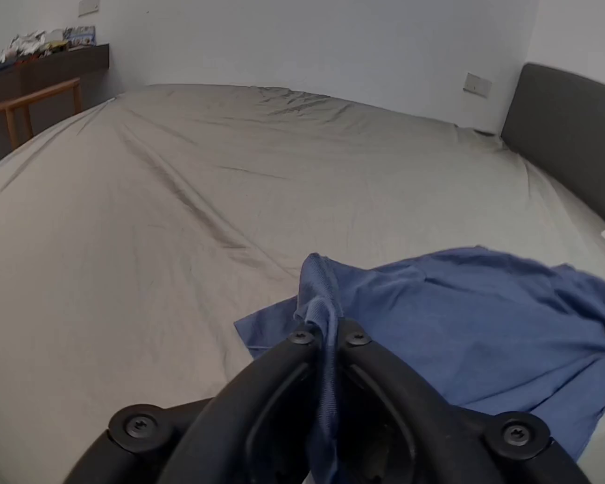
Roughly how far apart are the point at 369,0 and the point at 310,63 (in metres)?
0.42

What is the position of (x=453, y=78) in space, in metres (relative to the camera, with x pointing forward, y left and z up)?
(1.021, -0.757, 0.818)

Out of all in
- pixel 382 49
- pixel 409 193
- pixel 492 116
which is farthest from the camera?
pixel 492 116

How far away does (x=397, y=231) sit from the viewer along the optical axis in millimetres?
392

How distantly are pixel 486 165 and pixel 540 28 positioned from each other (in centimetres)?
108.3

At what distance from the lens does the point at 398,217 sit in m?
0.42

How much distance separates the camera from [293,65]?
1043 millimetres

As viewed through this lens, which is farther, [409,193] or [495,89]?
[495,89]

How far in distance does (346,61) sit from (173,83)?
86.9 cm

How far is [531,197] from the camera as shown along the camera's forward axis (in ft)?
1.92

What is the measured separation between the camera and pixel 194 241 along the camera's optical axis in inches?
12.78

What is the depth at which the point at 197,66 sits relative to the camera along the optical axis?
1.04 m

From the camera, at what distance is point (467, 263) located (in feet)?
1.00

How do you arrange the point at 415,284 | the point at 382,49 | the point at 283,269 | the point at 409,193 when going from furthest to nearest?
the point at 382,49 → the point at 409,193 → the point at 283,269 → the point at 415,284

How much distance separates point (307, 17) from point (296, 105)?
1.533 ft

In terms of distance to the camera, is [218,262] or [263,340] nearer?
[263,340]

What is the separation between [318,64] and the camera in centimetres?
103.7

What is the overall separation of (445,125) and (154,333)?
138.3cm

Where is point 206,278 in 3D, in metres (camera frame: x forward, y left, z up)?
(0.285, 0.107, -0.042)

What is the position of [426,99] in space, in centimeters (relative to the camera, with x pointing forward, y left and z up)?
(111.0, -62.6, 71.7)

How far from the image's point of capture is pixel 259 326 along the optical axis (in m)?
0.24

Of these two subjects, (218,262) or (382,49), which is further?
(382,49)

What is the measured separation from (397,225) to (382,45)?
105.6cm
